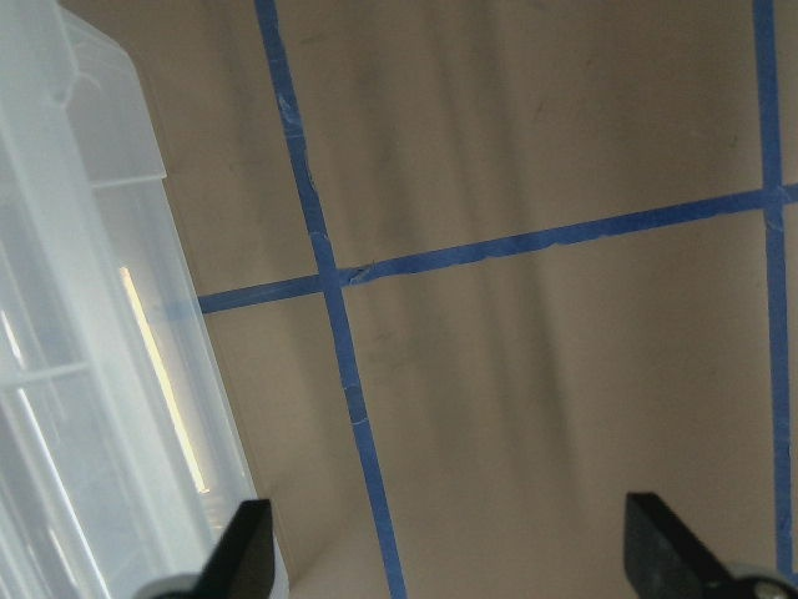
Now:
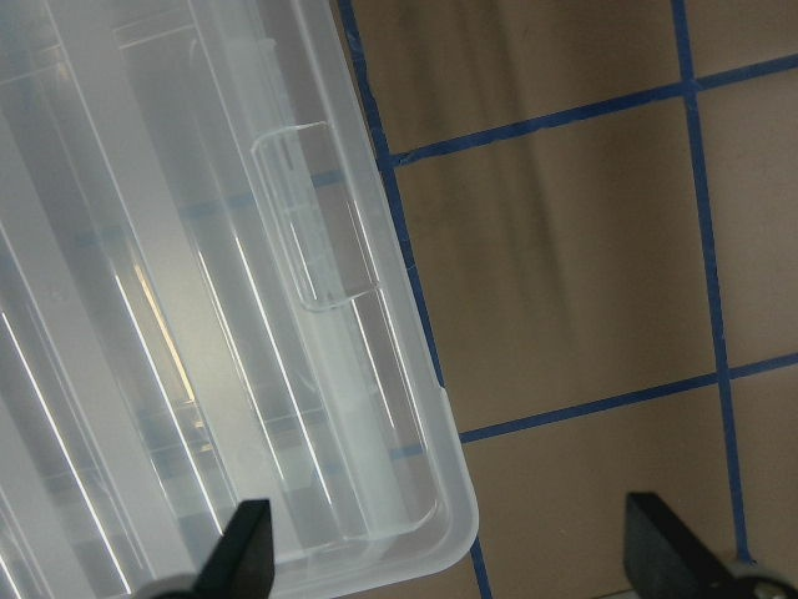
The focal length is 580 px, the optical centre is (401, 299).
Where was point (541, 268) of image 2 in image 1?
[544, 431]
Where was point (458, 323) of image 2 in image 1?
[424, 495]
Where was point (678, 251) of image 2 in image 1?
[738, 418]
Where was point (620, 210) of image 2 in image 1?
[660, 360]
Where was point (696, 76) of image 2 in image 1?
[785, 183]
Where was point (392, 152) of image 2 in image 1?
[339, 266]
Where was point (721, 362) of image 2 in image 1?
[782, 562]
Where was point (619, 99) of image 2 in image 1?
[670, 209]
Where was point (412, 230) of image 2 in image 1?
[364, 371]
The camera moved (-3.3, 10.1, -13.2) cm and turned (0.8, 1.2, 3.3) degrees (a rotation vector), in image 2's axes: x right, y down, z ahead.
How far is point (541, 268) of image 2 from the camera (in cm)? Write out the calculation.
Same point in image 1: (544, 431)
Lens distortion: small
Without the rotation = (544, 431) rotated by (-0.8, -1.2, -3.3) degrees = (539, 431)
Shift in y = 431 - 268 = 163 px
Pixels from centre = 431 - 299 = 132 px
Depth = (focal length * move down - pixels from centre * move ahead) / shift = (580 * 10.1 - 132 * (-13.2)) / 163 = (5858 - (-1742.4)) / 163 = 7600.4 / 163 = 46.6 cm
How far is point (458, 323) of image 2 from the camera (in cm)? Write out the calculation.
Same point in image 1: (424, 495)
Lens distortion: small
Without the rotation = (424, 495) rotated by (-0.8, -1.2, -3.3) degrees = (423, 503)
Shift in y = 503 - 323 = 180 px
Pixels from centre = 503 - 299 = 204 px
Depth = (focal length * move down - pixels from centre * move ahead) / shift = (580 * 10.1 - 204 * (-13.2)) / 180 = (5858 - (-2692.8)) / 180 = 8550.8 / 180 = 47.5 cm
